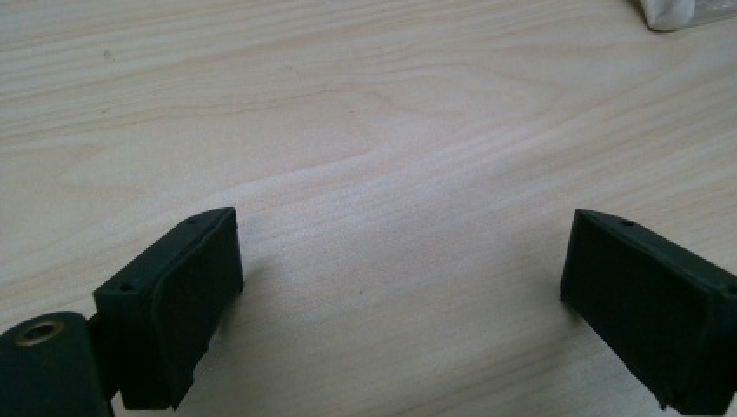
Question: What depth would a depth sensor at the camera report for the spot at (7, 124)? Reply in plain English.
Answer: Its depth is about 12.9 cm.

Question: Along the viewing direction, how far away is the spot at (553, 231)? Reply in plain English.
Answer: The spot at (553, 231) sits about 11.0 cm away.

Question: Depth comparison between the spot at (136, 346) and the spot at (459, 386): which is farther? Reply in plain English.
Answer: the spot at (459, 386)

